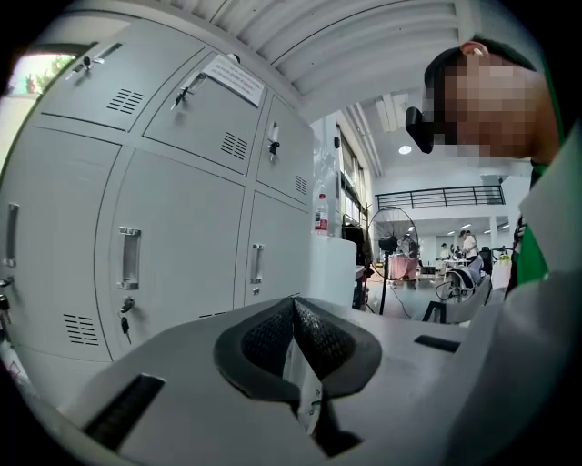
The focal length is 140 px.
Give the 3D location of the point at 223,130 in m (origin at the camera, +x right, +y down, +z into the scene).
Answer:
(-0.176, -0.265, 0.290)

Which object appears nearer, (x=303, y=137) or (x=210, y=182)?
(x=210, y=182)

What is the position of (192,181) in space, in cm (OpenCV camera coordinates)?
(-20.8, -10.7, 24.5)

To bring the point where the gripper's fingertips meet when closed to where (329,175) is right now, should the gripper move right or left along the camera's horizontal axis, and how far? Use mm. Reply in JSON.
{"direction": "right", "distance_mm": 274}

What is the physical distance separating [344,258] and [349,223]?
1.55 meters

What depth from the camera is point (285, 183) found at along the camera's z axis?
0.47 meters

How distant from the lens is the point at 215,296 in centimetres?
27.6

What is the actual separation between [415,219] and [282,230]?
6613mm

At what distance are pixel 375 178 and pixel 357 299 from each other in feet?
19.80

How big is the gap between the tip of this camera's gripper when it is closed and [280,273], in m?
0.34

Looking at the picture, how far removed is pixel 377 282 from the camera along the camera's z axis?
126.12 inches

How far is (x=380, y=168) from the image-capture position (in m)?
5.02

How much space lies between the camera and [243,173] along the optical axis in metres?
0.34

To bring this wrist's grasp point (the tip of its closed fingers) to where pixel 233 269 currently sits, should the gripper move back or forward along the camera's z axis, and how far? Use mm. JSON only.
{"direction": "forward", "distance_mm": 205}

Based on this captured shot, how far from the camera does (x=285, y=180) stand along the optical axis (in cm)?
46.9

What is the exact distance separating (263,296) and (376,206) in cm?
675.7

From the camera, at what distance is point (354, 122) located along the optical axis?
334.9cm

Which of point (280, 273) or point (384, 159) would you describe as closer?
point (280, 273)

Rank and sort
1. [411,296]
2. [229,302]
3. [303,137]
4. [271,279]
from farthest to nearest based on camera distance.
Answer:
[411,296] > [303,137] > [271,279] > [229,302]

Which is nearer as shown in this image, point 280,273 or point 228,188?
point 228,188

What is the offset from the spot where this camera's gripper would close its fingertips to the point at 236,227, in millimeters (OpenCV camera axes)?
(-141, -66, 218)

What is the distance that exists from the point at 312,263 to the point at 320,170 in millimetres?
592

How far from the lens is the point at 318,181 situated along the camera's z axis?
2.626 ft

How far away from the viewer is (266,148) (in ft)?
1.33

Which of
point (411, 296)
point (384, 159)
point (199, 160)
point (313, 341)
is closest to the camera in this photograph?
point (313, 341)

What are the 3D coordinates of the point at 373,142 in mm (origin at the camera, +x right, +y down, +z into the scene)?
(2932, -3182, 3934)

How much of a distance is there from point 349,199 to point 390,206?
10.358ft
